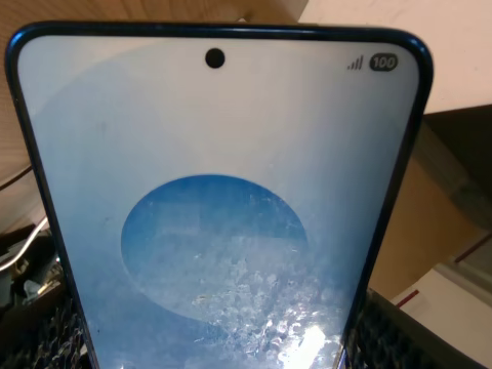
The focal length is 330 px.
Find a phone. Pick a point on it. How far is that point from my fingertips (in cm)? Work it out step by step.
Where the fingertips would meet: pixel (217, 303), depth ≈ 9.5 cm
Phone: pixel (219, 134), depth ≈ 6.3 cm
Ahead = object depth - fingertip depth = 6.3 - 9.5 = -3.2 cm
Right of the fingertips ≈ 0.1 cm
Down from the fingertips ≈ -4.3 cm
Total distance = √(ahead² + right² + down²) = √((-3.2)² + 0.1² + (-4.3)²) = 5.4 cm
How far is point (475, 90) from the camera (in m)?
0.543
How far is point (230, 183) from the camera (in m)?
0.068
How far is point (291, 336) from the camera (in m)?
0.085
